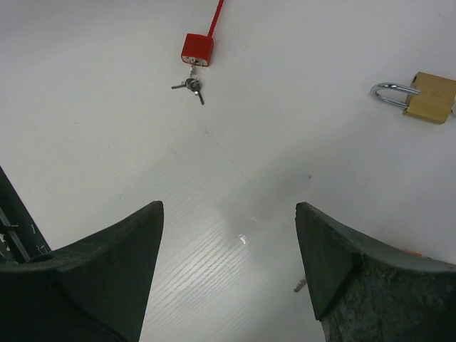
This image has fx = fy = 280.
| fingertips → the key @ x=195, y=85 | 9.2 inches. |
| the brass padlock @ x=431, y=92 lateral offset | 8.4 inches to the right. |
